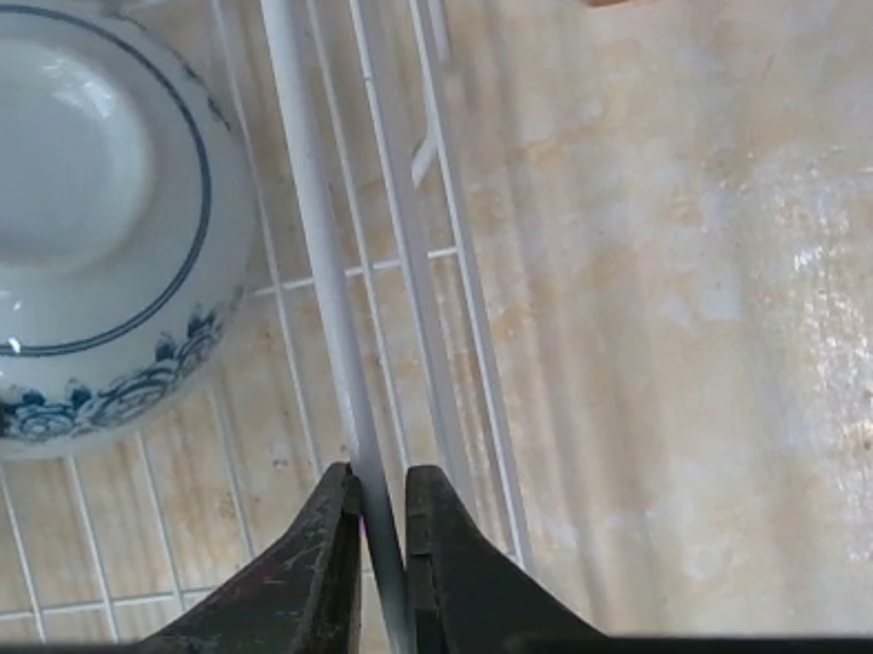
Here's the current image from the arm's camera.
am i left of the dish rack at (60, 557)

Nope

Estimate how far the white bowl at (5, 209) sits to the left or right of the gripper tips. Tell me briefly.

Should be 7.5 cm left.

Approach-axis distance from fingertips to the white bowl at (5, 209), please. Tell me briefly.

About 5.0 cm.

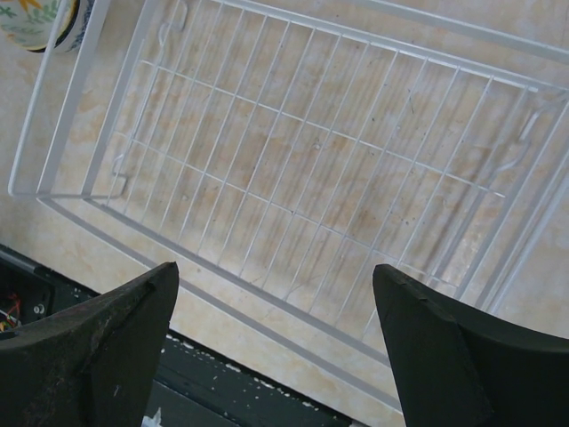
am i left of the dish rack at (295, 151)

Yep

Approach-axis distance from fingertips to the dish rack at (295, 151), please. Tell me briefly.

About 21.6 cm.

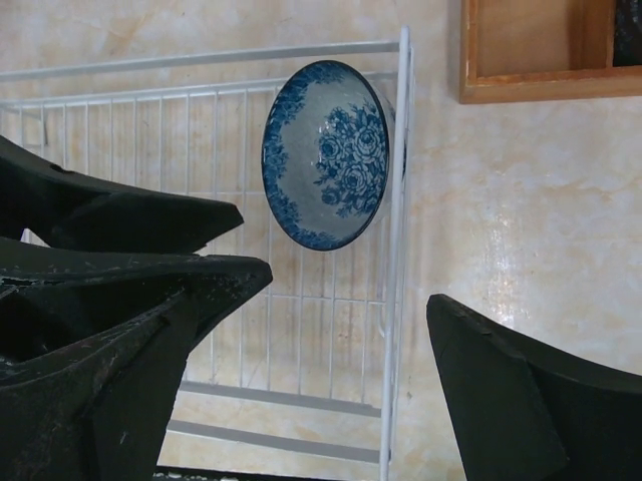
Approach-axis distance from fingertips to the blue floral bowl at (328, 135), please. Tell me briefly.

About 16.1 cm.

